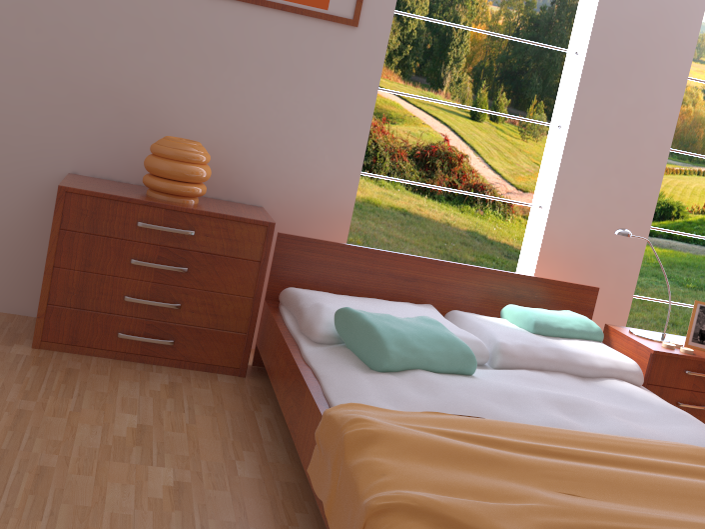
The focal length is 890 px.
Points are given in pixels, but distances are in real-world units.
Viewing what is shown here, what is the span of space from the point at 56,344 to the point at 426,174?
3.34 metres

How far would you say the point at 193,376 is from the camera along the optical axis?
3344 mm

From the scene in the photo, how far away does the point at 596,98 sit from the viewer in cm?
398

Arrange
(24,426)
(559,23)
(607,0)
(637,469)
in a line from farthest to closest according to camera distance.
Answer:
(559,23)
(607,0)
(24,426)
(637,469)

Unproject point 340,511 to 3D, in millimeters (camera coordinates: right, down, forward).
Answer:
(-30, 562, 2057)

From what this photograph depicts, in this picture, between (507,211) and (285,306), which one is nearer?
(285,306)

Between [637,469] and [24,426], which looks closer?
[637,469]

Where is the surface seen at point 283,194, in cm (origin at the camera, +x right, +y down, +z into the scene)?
(-30, -30, 376)

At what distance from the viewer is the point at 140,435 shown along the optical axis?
2.70 metres

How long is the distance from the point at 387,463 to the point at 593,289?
2.10 meters

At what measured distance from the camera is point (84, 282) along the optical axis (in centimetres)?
325

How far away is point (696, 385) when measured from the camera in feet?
11.7

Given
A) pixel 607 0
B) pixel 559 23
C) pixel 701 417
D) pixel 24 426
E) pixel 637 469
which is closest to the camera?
pixel 637 469

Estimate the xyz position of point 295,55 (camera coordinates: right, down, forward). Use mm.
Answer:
(-239, -871, 3650)

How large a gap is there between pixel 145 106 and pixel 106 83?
0.18 meters

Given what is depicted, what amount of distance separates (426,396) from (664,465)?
67cm

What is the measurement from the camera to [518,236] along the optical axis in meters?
6.21

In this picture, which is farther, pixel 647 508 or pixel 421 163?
pixel 421 163

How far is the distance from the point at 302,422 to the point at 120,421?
1.99 feet

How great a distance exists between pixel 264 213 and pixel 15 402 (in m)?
1.25

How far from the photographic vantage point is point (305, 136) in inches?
147

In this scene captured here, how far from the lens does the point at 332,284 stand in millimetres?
3627

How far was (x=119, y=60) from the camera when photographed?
350 centimetres
